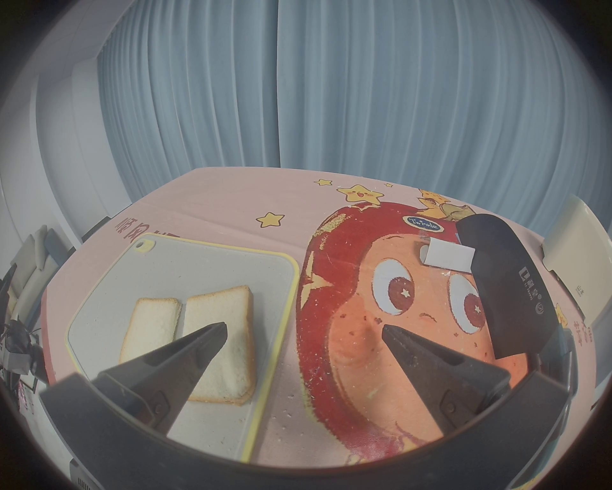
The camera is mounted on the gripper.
I'd like the distance from the camera to the point at <268, 193>. (in cm) Write numbers in words.
Twenty-eight centimetres
Tell me: the point at <334, 295> or the point at <201, 157>, which is nearer the camera?
The point at <334, 295>
Estimate depth: the point at <259, 293>. (in cm) Write numbers in words.
Thirteen centimetres
Looking at this photo, what's the depth of the point at <397, 156>, in cm? Write numbers in words.
Sixty-seven centimetres
At what distance from the camera does the point at <240, 222> appear, in cm? Write numbers in words.
Twenty-one centimetres
